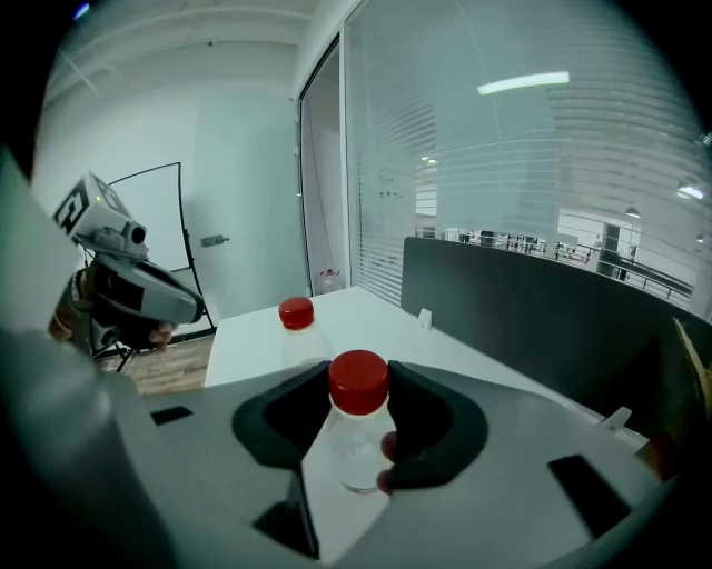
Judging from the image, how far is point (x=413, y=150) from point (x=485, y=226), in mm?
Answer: About 326 mm apart.
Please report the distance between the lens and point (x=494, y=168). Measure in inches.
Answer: It's roughly 11.0 in from the lens.
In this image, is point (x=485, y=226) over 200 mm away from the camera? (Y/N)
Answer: Y
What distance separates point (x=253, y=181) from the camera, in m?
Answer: Maybe 1.174 m.
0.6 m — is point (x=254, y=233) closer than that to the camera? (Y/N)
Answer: N
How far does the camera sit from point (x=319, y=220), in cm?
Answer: About 183.2 cm from the camera.
